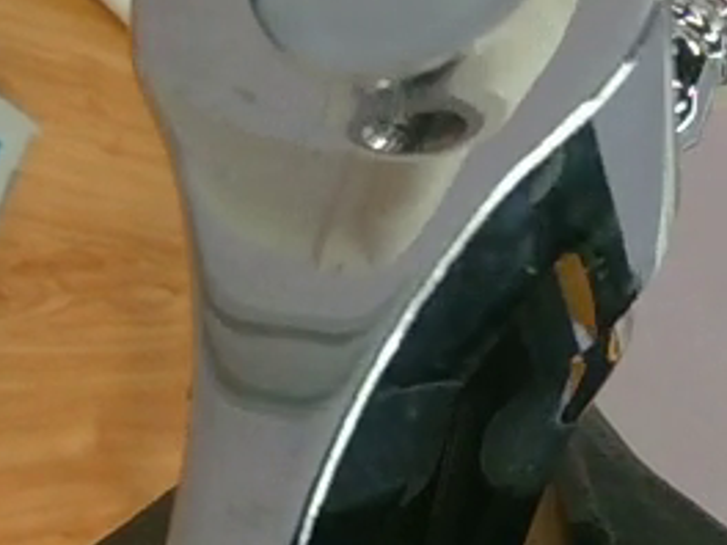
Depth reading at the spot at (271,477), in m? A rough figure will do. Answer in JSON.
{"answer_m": 0.09}

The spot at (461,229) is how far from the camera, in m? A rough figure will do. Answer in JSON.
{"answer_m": 0.09}

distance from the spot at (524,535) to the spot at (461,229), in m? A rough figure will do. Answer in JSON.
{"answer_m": 0.03}

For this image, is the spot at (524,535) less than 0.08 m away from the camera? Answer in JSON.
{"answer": false}

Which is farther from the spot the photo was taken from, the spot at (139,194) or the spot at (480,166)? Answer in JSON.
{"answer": "spot at (139,194)"}

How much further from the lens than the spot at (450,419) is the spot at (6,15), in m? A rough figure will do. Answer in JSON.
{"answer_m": 0.42}

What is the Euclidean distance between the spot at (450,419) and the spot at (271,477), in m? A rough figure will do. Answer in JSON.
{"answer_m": 0.02}

